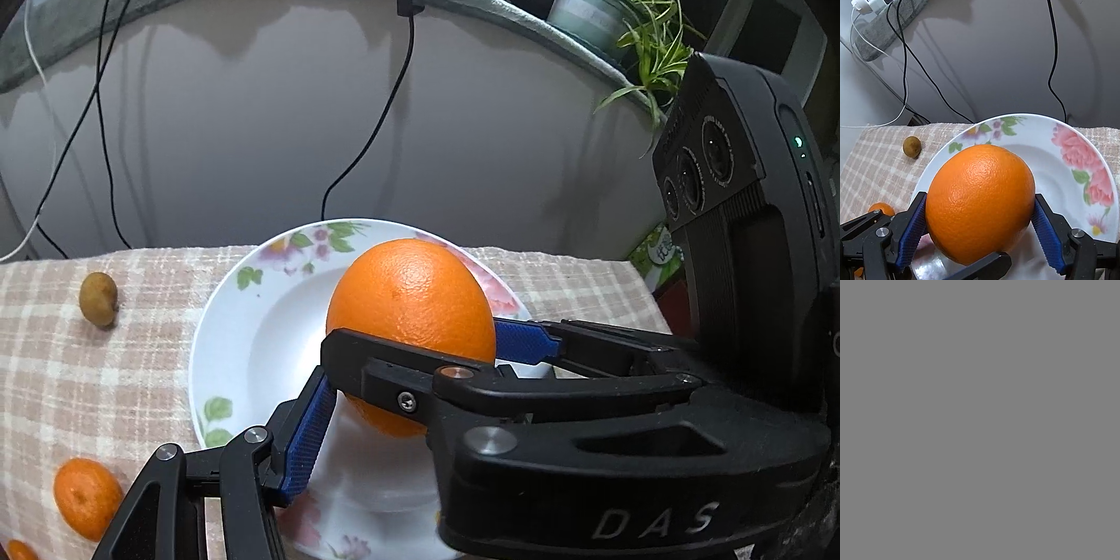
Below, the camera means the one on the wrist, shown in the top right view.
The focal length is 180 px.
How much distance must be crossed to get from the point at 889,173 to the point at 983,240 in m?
0.238

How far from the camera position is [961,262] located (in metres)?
0.089

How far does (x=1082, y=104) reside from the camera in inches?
12.26

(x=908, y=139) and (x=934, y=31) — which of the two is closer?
(x=908, y=139)

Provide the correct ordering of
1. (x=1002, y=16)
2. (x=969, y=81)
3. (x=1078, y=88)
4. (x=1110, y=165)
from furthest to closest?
1. (x=969, y=81)
2. (x=1078, y=88)
3. (x=1002, y=16)
4. (x=1110, y=165)

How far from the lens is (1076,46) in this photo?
22.1 centimetres

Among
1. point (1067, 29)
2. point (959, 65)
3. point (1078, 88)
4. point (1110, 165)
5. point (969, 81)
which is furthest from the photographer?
point (969, 81)

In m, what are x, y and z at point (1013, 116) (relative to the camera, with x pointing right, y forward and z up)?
(0.031, 0.166, 0.022)

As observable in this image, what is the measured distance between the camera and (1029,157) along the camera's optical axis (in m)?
0.157

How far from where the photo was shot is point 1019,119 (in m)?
0.163

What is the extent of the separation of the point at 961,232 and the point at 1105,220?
8.8 cm

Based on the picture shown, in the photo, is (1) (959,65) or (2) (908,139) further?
(1) (959,65)

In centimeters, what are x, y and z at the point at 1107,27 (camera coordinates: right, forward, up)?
(17.1, 16.9, 15.4)

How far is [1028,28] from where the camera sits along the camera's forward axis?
0.228m

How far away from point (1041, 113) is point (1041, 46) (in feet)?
0.547

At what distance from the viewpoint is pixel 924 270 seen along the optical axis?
123mm

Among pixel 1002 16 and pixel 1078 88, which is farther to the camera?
pixel 1078 88

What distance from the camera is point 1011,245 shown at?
92mm

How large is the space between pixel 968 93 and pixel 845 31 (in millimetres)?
413

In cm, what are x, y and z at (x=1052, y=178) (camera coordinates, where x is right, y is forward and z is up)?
(5.9, 13.8, -3.1)

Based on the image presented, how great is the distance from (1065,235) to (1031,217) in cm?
3.6

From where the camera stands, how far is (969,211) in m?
0.084

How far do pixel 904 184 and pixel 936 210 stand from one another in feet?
0.562
